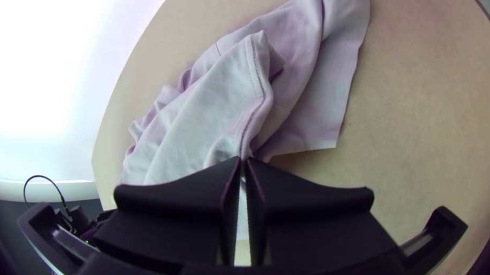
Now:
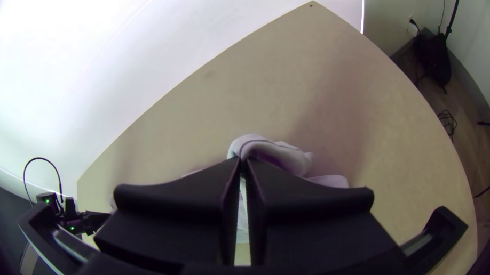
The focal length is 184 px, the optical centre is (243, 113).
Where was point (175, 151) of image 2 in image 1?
[158, 76]
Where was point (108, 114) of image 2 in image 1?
[96, 72]
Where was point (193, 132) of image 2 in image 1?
[173, 48]
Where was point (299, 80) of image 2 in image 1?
out of view
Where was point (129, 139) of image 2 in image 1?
[120, 89]
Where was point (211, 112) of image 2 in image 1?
[188, 19]
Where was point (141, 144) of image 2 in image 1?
[129, 87]
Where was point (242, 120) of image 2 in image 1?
[221, 10]
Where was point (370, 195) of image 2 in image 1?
on the gripper
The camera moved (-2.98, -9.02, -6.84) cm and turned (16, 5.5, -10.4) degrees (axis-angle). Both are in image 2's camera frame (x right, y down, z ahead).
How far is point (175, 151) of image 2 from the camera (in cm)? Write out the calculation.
Same point in image 1: (158, 76)
Lens distortion: too large to triangulate
Depth ≈ 35.4 cm
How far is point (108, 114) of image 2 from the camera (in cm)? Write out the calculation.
Same point in image 1: (96, 72)
Lens distortion: too large to triangulate
Depth ≈ 43.8 cm
